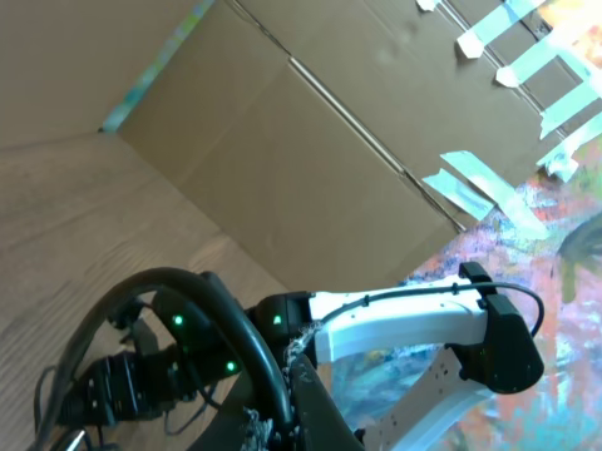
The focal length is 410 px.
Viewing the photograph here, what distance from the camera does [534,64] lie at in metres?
0.910

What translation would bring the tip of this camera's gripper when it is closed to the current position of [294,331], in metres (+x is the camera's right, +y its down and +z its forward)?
(-0.003, 0.074, 0.320)

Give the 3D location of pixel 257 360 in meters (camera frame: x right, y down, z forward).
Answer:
(-0.009, 0.027, 0.080)

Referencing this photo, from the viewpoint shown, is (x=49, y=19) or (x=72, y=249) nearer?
(x=49, y=19)

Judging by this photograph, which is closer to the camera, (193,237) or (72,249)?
(72,249)

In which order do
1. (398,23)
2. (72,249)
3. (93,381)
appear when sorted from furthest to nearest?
1. (398,23)
2. (72,249)
3. (93,381)

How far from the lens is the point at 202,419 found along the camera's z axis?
60.1 cm

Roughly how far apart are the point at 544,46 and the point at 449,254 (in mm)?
516

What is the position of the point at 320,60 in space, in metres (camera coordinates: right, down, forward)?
(0.044, -0.380, 0.941)

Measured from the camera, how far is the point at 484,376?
44.5cm

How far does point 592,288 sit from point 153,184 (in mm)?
1148

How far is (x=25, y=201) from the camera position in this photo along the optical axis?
0.638m

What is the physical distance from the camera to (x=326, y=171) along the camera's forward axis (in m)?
1.018

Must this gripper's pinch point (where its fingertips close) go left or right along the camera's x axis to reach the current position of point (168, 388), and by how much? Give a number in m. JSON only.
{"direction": "left", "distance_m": 0.134}

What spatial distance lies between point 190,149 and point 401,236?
1.921 feet

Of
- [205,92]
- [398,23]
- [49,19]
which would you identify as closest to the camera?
[49,19]

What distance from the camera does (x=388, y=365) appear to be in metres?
1.186

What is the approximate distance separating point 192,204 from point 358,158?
44.1cm

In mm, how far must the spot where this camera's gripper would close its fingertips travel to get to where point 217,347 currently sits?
348

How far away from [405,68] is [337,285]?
566 millimetres

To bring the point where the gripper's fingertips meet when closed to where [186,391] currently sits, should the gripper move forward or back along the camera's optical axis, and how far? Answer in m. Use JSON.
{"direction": "forward", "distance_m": 0.329}

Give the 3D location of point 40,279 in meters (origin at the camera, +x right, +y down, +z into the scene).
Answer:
(-0.368, 0.077, 0.558)

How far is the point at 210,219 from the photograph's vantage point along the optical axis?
1.074 meters

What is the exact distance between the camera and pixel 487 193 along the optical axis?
39.74 inches

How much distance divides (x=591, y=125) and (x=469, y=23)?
36.6cm

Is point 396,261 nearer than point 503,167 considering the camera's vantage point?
No

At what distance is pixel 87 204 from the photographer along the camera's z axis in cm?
74.5
